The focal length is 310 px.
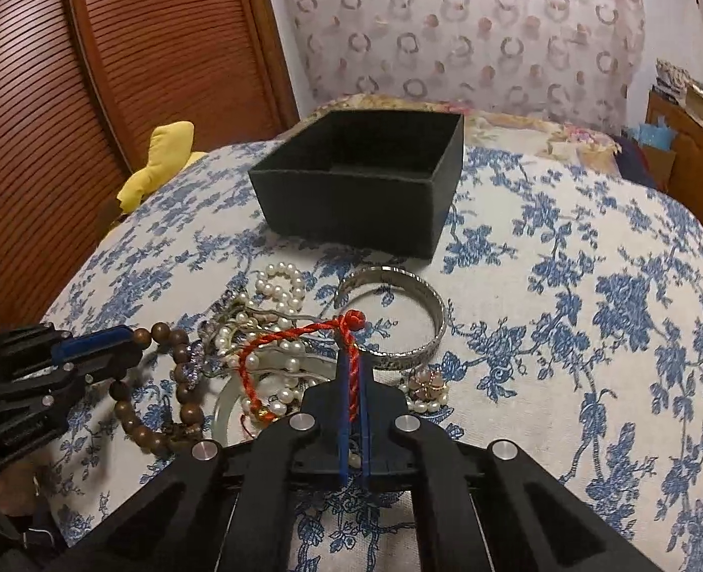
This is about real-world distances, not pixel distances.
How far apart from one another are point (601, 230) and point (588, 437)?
0.165 meters

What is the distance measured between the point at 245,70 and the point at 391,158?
1096 mm

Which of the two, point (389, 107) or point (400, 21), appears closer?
point (389, 107)

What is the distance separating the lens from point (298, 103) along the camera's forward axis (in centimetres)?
201.4

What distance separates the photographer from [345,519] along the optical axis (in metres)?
0.102

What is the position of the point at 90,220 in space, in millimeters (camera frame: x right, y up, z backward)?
(-722, 179, -617)

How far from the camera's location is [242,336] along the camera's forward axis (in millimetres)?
168

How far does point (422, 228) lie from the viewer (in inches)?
6.79

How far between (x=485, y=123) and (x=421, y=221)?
1.130m

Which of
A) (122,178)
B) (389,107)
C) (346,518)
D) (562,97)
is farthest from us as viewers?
(562,97)

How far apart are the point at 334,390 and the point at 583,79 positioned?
2158 millimetres

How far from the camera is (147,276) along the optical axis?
0.782 ft

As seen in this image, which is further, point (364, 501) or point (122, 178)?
point (122, 178)

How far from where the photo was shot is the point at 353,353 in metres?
0.118

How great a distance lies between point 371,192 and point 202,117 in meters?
1.011

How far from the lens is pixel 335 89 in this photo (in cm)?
190.8

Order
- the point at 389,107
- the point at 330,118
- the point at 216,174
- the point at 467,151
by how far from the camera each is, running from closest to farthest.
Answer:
the point at 330,118
the point at 467,151
the point at 216,174
the point at 389,107

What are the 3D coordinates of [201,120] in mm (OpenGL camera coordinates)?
(-511, 560, -862)

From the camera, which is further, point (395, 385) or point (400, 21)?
point (400, 21)

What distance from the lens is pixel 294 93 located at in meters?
1.942

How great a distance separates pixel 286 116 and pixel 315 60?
93.6 cm

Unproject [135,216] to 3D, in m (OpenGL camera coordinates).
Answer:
(-0.288, 0.092, -0.335)

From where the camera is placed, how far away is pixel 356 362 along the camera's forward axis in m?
0.113
